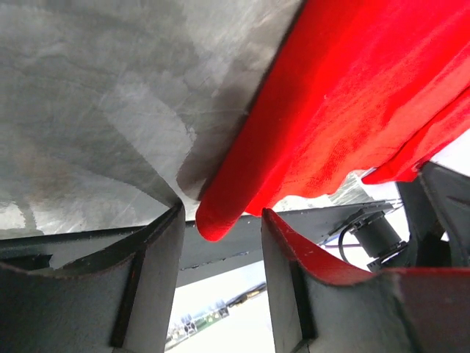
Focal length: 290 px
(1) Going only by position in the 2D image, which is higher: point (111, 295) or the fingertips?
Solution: the fingertips
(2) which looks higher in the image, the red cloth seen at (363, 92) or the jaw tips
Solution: the red cloth seen at (363, 92)
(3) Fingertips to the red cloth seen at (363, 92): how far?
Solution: roughly 88 mm
